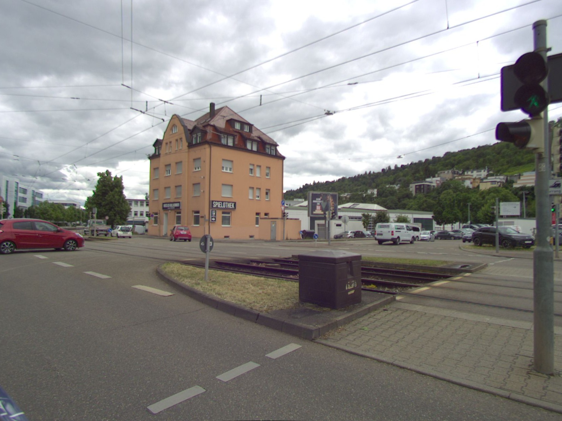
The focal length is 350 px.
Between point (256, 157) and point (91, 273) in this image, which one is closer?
point (91, 273)

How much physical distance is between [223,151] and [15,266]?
3539cm

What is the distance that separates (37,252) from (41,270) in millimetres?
7316

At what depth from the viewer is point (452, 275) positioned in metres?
11.6

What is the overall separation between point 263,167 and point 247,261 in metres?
36.8

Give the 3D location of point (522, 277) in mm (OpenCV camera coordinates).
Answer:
(6868, 1867, 10334)

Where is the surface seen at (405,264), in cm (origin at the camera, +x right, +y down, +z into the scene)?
(453, 189, 1297)

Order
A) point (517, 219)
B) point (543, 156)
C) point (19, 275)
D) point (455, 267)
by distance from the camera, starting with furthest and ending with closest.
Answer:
point (517, 219)
point (455, 267)
point (19, 275)
point (543, 156)

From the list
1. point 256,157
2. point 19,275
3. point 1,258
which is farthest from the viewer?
point 256,157

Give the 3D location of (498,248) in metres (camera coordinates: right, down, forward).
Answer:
(15.50, 2.63, 25.70)

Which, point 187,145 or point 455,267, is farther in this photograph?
point 187,145

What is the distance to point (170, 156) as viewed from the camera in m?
48.6

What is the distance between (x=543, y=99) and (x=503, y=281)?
25.3 ft

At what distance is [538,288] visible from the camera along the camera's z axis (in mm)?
8408

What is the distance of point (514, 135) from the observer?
11.7 feet

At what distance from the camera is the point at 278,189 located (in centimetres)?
5245

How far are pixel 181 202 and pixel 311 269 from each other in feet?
121

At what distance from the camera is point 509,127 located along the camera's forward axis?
3540 millimetres

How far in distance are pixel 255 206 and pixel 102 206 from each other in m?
42.8

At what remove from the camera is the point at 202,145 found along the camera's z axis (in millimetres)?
43341

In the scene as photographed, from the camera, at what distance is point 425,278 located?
9.93 meters

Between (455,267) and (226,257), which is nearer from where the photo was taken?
(455,267)

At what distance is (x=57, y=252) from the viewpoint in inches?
611
